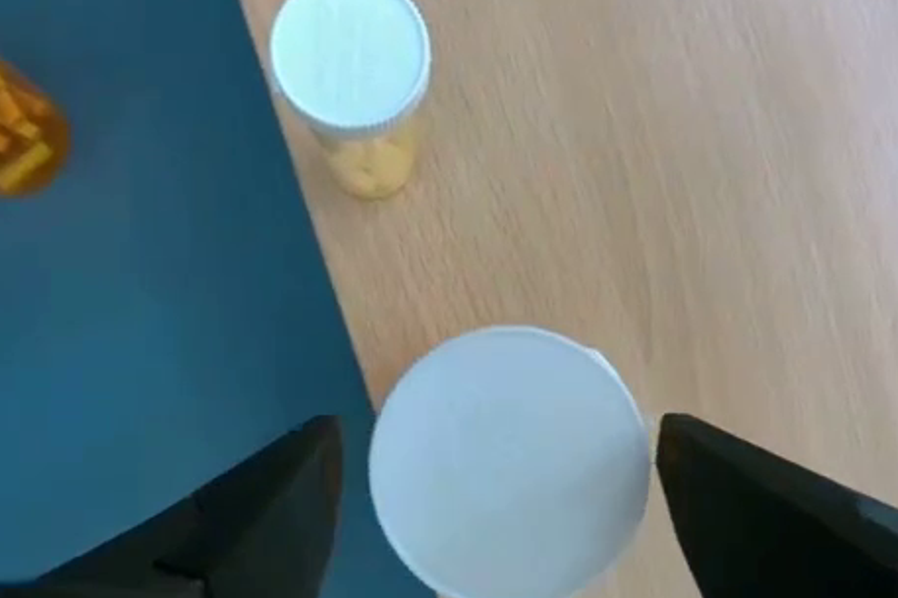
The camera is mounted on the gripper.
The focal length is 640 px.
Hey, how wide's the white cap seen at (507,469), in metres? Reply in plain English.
The estimated width of the white cap seen at (507,469) is 0.05 metres.
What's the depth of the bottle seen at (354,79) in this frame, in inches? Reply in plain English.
The bottle seen at (354,79) is at a depth of 4 inches.
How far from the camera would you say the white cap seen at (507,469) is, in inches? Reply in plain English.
The white cap seen at (507,469) lies at roughly 4 inches from the camera.
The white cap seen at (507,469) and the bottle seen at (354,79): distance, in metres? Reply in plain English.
The distance from the white cap seen at (507,469) to the bottle seen at (354,79) is 0.07 metres.
